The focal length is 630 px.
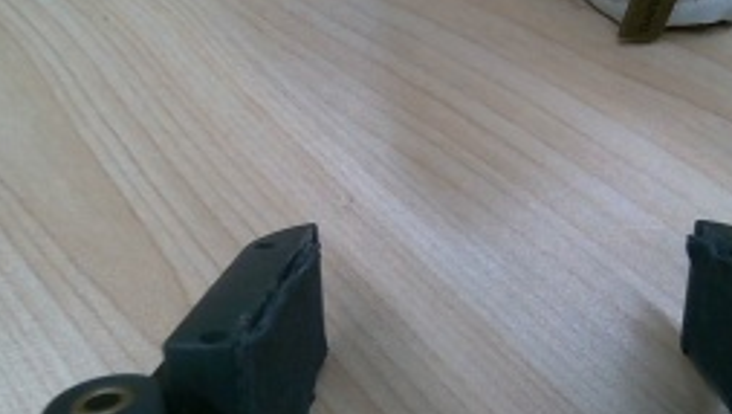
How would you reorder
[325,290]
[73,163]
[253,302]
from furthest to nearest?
[73,163], [325,290], [253,302]

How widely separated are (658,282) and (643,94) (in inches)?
1.76

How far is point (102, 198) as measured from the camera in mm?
129

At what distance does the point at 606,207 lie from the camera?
0.374 ft

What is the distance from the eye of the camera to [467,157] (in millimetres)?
124

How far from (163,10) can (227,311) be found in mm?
110

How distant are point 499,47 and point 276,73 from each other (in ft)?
0.162

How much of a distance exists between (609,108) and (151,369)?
10.0 centimetres

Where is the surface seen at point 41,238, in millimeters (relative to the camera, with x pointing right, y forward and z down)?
(-59, 125, 6)

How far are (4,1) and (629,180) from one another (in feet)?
0.498

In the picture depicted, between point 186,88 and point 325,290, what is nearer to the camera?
point 325,290

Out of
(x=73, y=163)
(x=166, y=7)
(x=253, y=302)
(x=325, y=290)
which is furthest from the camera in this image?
(x=166, y=7)

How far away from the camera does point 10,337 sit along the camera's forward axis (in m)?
0.115

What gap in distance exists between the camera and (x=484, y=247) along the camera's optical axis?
0.113 m

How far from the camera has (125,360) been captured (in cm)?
11.0

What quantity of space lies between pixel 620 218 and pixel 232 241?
0.072 metres

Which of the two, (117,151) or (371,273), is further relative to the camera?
(117,151)

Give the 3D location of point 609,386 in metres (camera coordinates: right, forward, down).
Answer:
(0.039, 0.097, 0.029)

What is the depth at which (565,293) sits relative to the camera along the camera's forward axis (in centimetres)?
10.6

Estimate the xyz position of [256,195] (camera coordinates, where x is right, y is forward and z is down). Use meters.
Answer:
(-0.020, 0.125, -0.002)

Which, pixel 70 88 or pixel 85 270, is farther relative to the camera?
pixel 70 88

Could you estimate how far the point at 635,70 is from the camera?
0.131 meters

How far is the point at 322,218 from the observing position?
0.120 meters
